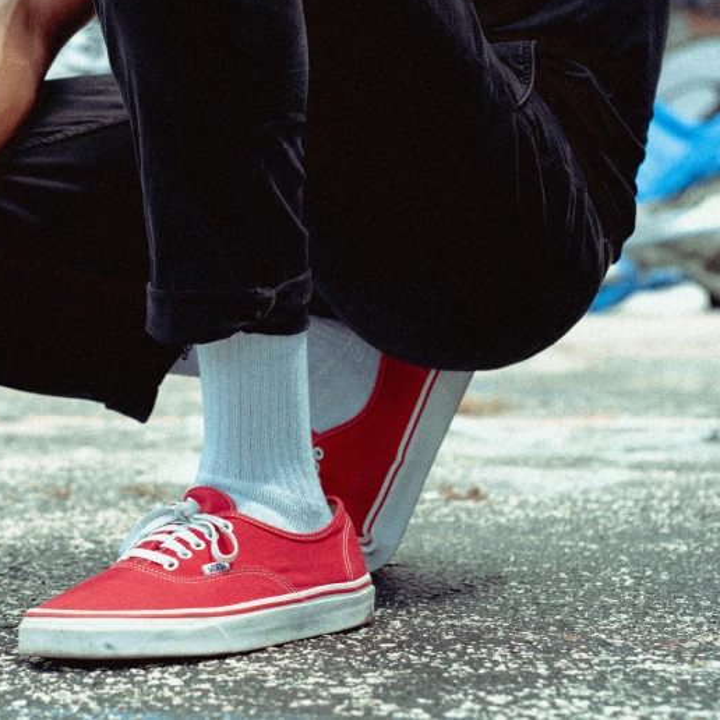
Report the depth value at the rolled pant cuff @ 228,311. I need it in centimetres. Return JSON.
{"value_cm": 139.5}
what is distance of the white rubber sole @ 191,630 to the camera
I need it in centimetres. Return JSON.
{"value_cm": 140.2}
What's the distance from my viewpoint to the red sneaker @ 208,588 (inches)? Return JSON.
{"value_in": 56.3}
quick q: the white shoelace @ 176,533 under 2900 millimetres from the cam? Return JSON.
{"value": true}
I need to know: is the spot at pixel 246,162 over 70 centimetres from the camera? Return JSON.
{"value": true}
